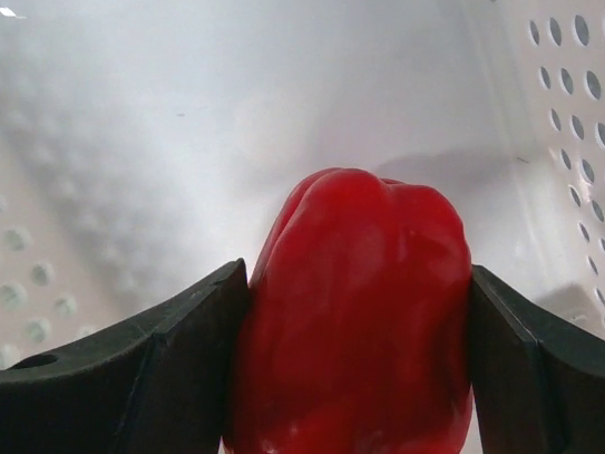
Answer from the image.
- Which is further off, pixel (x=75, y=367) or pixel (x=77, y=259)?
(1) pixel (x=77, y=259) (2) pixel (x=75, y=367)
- (1)
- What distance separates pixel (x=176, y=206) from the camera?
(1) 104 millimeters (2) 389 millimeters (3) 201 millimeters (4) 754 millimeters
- (3)
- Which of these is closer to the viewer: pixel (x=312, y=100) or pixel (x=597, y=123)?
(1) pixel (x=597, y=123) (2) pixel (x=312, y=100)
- (1)
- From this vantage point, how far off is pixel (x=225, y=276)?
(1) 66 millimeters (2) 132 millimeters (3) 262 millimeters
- (2)
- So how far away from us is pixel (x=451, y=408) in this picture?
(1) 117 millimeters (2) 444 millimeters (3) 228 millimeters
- (1)
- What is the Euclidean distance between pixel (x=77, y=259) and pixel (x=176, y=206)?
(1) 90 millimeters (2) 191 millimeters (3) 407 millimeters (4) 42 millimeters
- (4)
